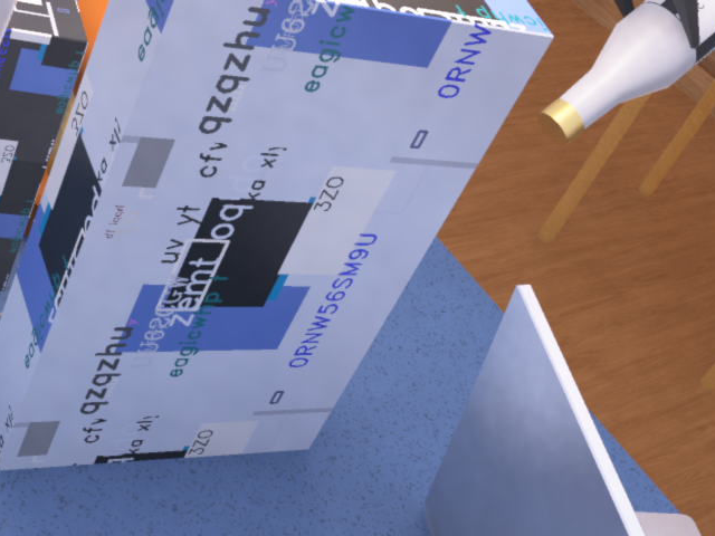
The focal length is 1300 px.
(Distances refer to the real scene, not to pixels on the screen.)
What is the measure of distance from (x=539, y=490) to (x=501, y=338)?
8.6cm

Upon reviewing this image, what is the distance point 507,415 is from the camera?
2.254 ft

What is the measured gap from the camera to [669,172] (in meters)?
2.683

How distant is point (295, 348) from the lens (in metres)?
0.723

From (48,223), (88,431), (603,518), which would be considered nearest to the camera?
(603,518)

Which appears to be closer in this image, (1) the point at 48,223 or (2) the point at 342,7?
(2) the point at 342,7

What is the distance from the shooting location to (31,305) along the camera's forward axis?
0.658 meters

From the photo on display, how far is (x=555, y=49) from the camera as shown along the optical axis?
2.891m

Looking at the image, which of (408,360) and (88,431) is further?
(408,360)

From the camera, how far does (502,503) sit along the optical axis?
27.34 inches

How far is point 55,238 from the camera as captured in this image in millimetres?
631

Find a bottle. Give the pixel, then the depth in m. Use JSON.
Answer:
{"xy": [642, 60], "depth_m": 0.925}

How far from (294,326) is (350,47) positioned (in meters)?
0.188

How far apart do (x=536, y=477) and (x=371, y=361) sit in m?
0.252

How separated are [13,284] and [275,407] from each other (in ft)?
0.550

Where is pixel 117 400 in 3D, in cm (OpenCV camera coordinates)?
(-12.8, 7.0, 69.6)

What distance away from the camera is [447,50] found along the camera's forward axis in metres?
0.598

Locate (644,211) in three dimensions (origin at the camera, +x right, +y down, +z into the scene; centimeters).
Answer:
(55.6, -10.9, 251.8)
